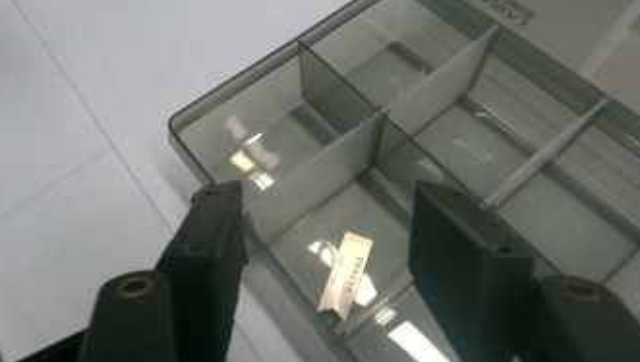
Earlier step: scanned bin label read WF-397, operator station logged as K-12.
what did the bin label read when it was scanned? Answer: WF-397
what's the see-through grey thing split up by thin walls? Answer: a compartment tray
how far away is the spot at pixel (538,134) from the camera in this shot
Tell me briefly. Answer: Looks like 199 millimetres.
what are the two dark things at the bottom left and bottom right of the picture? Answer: They're the gripper's fingers.
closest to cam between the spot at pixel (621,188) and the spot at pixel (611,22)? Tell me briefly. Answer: That's the spot at pixel (621,188).
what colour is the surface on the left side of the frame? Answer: It's a pale greyish white.
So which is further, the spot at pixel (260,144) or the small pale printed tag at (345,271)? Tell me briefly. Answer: The spot at pixel (260,144) is the farther one.
